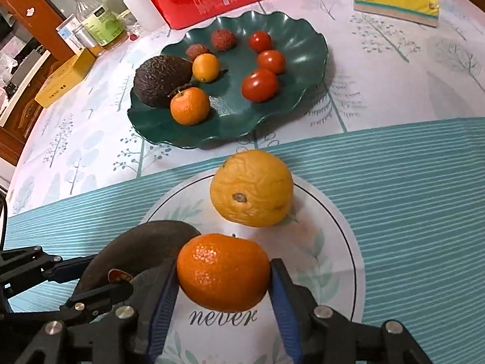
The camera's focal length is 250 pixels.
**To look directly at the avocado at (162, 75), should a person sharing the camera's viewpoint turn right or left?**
left

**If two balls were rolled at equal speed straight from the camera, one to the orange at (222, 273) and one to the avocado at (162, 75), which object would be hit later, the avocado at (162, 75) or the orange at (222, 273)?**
the avocado

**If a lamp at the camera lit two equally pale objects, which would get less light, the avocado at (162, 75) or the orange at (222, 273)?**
the avocado

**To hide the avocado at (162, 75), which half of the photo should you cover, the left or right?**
left

